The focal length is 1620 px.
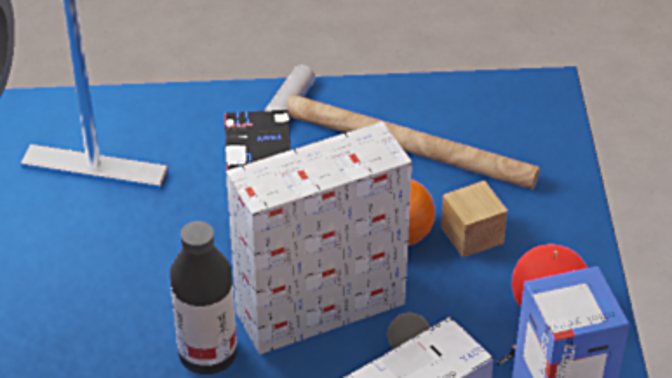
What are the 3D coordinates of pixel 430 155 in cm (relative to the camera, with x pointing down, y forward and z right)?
(-3.5, 176.3, 10.2)

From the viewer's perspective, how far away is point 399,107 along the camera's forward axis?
1839 mm

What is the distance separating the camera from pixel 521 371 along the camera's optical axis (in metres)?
1.441

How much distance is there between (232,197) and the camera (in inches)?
58.71

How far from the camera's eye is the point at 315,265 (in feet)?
5.013

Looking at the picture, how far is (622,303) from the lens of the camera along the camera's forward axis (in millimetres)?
1629

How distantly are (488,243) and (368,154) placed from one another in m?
0.237

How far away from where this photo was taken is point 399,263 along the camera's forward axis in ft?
5.186

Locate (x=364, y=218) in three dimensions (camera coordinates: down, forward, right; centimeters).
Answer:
(2.8, 151.4, 2.7)

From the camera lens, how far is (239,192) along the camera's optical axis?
1462 mm

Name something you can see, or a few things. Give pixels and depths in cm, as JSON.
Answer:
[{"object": "hammer", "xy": [406, 136], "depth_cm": 176.9}, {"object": "box", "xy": [319, 236], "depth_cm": 150.2}]

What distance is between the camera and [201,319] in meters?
1.505
